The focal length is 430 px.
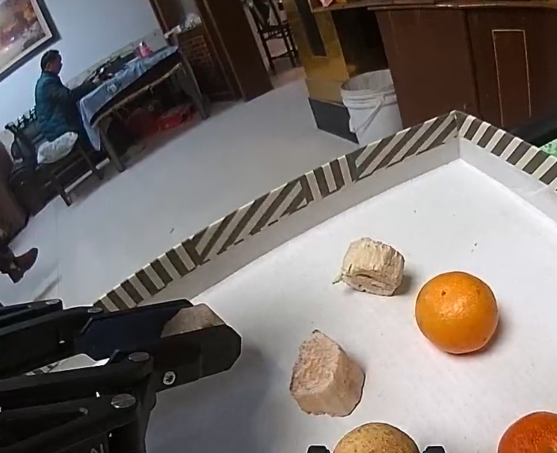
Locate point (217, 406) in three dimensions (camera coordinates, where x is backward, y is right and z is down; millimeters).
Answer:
(-186, -31, 82)

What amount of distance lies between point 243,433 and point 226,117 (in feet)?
11.345

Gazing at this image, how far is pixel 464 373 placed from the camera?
0.153 metres

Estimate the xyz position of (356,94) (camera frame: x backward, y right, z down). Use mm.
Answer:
(-1772, 306, -583)

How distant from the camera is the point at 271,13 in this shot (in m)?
4.012

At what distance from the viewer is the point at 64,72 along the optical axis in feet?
12.936

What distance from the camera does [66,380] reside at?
0.109 meters

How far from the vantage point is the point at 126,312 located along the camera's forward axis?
174 millimetres

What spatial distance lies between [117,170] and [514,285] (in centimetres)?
379.0

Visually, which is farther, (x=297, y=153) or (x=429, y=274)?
(x=297, y=153)

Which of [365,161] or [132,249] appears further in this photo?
[132,249]

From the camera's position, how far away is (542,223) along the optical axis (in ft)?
0.663

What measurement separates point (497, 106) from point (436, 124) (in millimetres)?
1233

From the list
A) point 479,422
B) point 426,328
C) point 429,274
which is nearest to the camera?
point 479,422

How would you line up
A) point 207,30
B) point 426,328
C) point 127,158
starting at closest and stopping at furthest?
point 426,328
point 207,30
point 127,158

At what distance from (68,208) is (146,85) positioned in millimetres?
1210

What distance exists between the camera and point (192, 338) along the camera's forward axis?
15.6 centimetres

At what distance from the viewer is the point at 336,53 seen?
6.374 feet

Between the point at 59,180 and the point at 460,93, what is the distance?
347.5 cm

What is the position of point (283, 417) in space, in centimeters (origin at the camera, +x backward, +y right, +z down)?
(-16.9, 0.1, 8.0)

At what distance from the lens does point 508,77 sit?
3.889 ft

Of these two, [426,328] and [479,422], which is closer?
[479,422]

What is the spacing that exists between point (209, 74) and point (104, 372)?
154.70 inches
